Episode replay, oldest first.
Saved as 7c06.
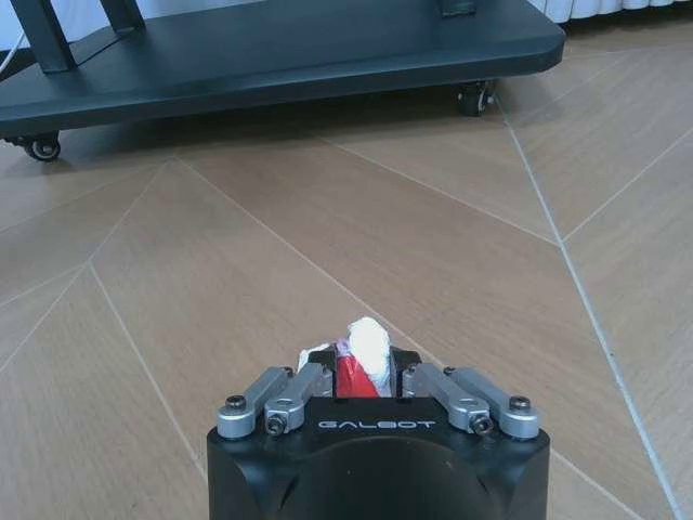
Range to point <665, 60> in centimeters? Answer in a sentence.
I'd estimate 53.1 centimeters.
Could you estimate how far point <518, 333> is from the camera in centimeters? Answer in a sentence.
It's about 26.3 centimeters away.
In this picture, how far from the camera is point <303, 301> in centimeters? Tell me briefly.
Roughly 30.9 centimeters.
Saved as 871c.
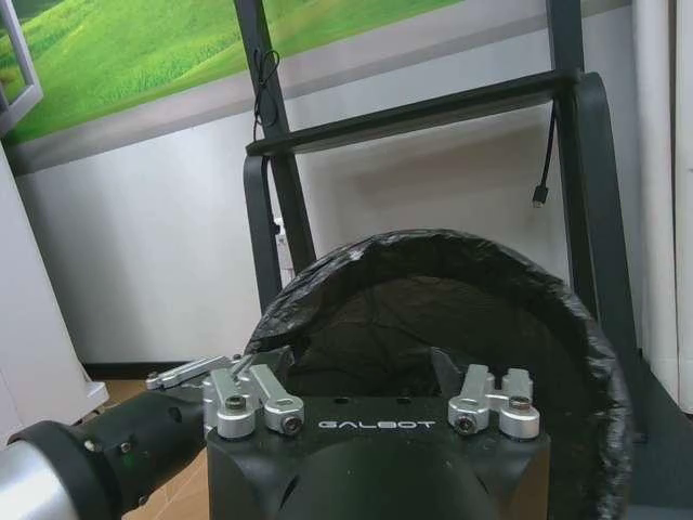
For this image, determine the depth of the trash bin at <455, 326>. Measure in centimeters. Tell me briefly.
About 33.0 centimeters.
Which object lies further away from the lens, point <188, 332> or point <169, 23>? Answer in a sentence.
Point <188, 332> lies farther out.
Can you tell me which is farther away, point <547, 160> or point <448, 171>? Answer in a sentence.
Point <448, 171> lies farther out.
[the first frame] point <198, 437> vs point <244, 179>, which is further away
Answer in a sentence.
Point <244, 179> is farther.
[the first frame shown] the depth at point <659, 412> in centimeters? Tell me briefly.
Around 21.6 centimeters.
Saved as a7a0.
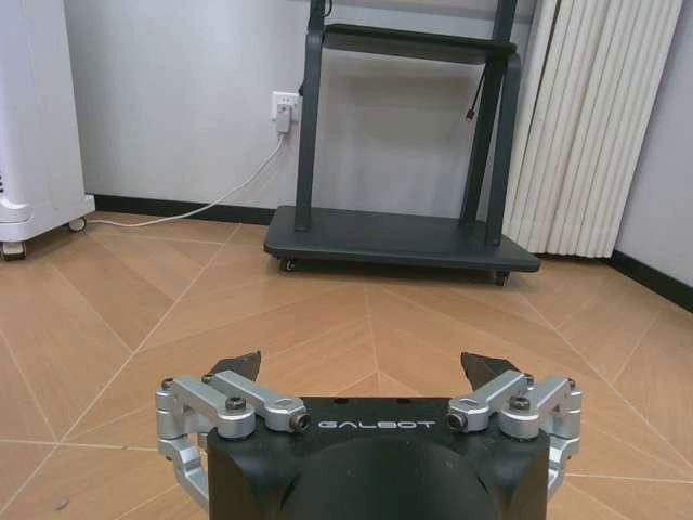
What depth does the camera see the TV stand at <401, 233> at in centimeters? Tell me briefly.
About 118.8 centimeters from the camera.
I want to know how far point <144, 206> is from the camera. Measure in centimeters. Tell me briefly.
Looks like 142.9 centimeters.
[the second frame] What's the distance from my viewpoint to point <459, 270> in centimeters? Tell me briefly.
Maybe 31.6 centimeters.
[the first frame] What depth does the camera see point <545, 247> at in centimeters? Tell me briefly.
31.6 centimeters or so.
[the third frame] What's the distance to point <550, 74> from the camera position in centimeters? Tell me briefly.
About 117.6 centimeters.
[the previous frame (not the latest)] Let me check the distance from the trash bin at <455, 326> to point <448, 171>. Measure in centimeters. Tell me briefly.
Roughly 60.1 centimeters in a straight line.
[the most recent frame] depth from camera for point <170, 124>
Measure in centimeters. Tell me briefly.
Looks like 135.1 centimeters.
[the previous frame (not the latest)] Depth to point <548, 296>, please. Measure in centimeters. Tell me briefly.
About 27.4 centimeters.
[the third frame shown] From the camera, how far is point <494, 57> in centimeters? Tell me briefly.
Around 113.4 centimeters.
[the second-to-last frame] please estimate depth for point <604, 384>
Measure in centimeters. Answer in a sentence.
The camera is 24.9 centimeters from point <604, 384>.
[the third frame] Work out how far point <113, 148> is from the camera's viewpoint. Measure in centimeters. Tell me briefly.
137.3 centimeters from the camera.
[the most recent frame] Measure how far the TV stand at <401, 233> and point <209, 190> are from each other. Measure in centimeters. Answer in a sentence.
I get 67.4 centimeters.
